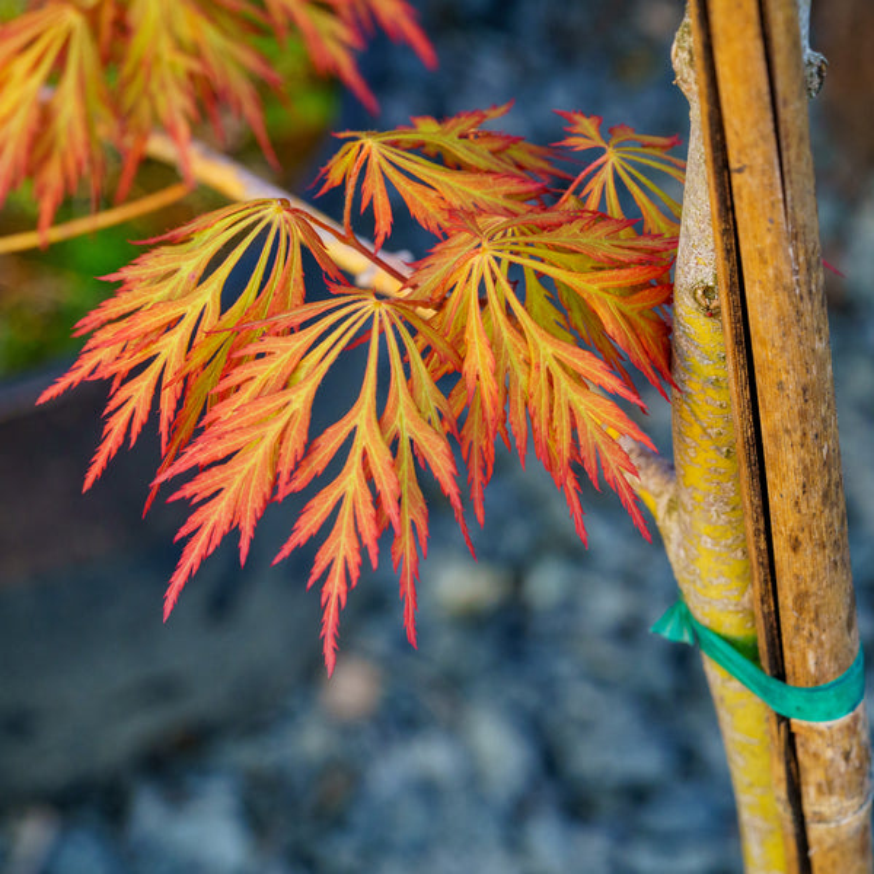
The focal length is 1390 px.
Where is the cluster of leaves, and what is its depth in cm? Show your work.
Position in the image: (410, 338)
Edges: (95, 456), (676, 229)
Size in pixels = sqrt((676 - 95)^2 + (456 - 229)^2) = 624 px
Actual size ≈ 11.5 cm
Depth = focal length * actual size / size in pixels = 1390 * 11.5 / 624 = 25.6 cm
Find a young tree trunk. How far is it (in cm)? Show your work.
Position in the image: (714, 498)
Edges: (685, 21), (749, 871)
Size in pixels = sqrt((749 - 685)^2 + (871 - 21)^2) = 852 px
Actual size ≈ 16.6 cm
Depth = focal length * actual size / size in pixels = 1390 * 16.6 / 852 = 27.1 cm
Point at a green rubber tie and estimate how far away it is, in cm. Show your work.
Position in the image: (759, 680)
Edges: (656, 622), (852, 710)
Size in pixels = sqrt((852 - 656)^2 + (710 - 622)^2) = 215 px
Actual size ≈ 4.2 cm
Depth = focal length * actual size / size in pixels = 1390 * 4.2 / 215 = 27.2 cm
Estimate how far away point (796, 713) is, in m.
0.273
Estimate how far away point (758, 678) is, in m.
0.275
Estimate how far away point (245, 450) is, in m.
0.253
